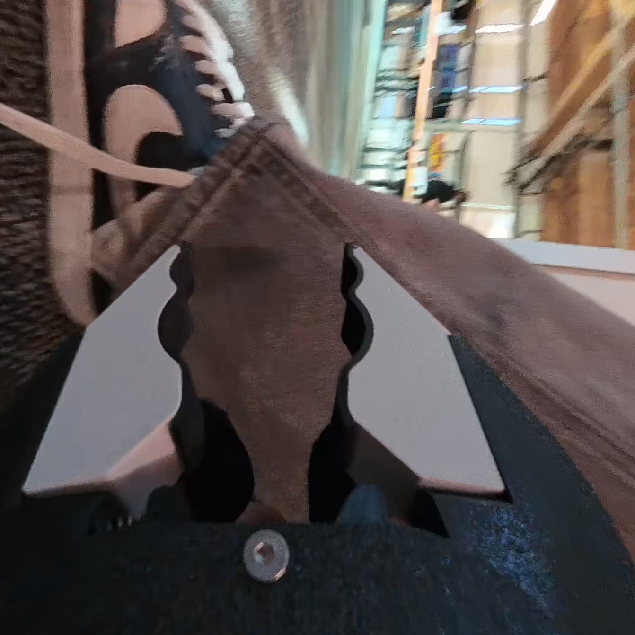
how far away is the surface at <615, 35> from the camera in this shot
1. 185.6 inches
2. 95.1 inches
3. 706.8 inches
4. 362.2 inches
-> 1
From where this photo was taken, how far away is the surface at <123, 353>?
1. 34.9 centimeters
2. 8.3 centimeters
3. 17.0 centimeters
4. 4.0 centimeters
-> 2
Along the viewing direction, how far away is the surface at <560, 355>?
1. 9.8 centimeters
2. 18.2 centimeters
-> 2
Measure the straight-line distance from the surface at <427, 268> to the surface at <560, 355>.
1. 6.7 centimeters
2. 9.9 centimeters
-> 1
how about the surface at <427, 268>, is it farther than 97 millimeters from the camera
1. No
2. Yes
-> 2
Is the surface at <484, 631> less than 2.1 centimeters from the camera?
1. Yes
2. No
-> 2
